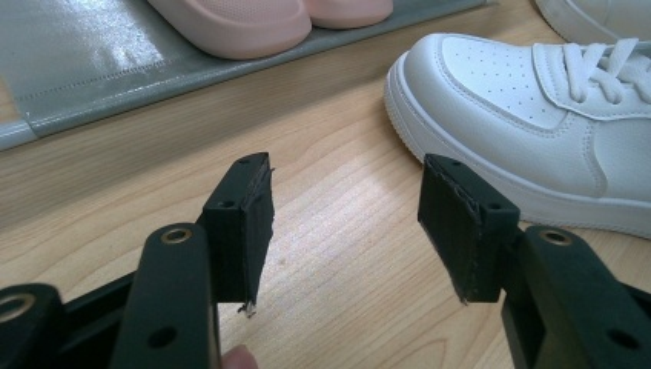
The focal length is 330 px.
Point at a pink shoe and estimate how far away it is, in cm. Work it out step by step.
Pixel: (238, 28)
Edge pixels: (177, 29), (310, 29)
Size in the image = 310 − 177 = 133 px
Real size ≈ 8.8 cm
Depth = focal length × real size ÷ size in the image = 330 × 8.8 ÷ 133 = 21.8 cm
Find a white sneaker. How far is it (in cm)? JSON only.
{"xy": [535, 111], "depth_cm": 17.8}
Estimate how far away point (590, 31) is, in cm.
34.3
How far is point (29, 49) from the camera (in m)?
0.197
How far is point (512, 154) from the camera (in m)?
0.182
